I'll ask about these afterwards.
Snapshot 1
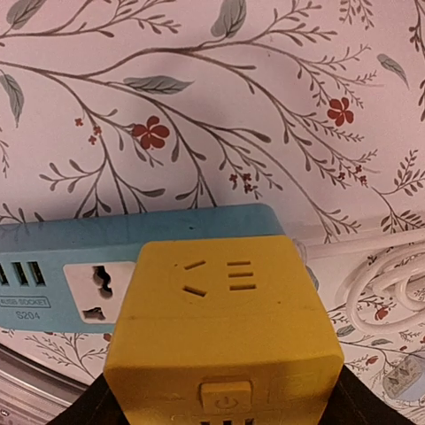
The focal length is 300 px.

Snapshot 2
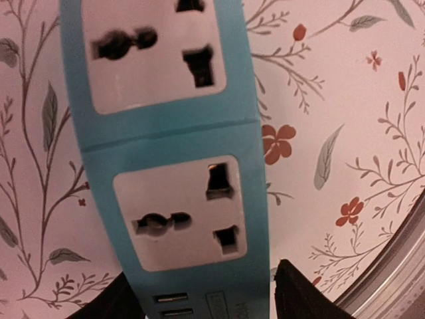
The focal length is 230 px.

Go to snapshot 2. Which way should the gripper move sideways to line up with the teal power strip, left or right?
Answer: Left.
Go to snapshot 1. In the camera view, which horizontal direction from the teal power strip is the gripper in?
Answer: Right.
